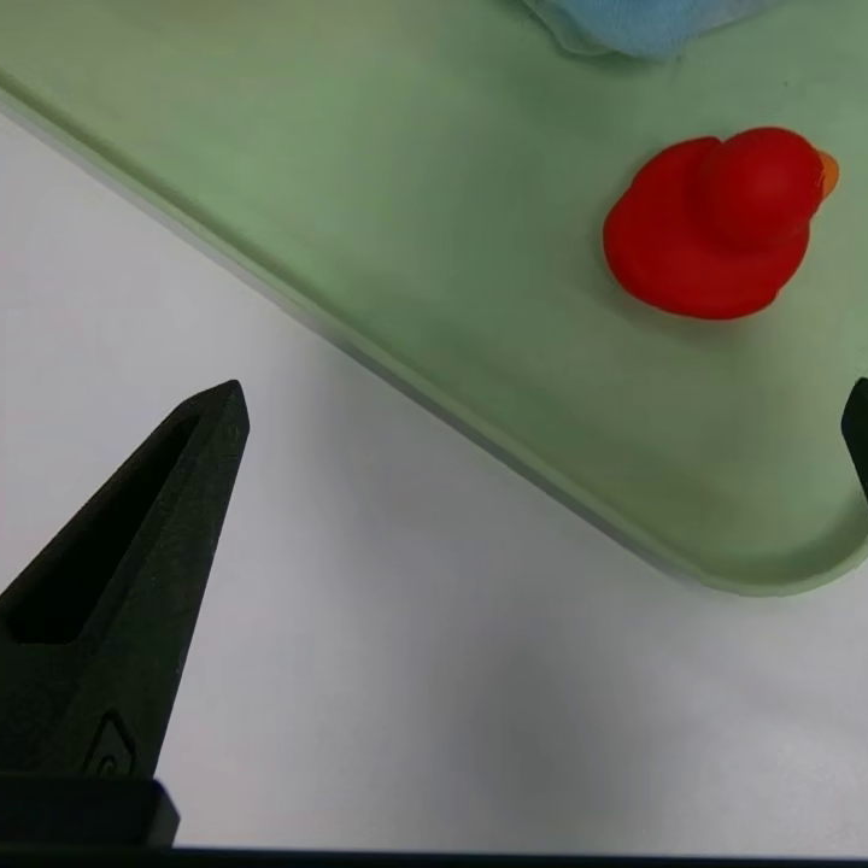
The width across the red rubber duck works out to 2 inches.
Between the red rubber duck and the green tray, the one closer to the camera is the red rubber duck.
The distance of the red rubber duck at 707,227 from the green tray at 375,140 is about 4 inches.
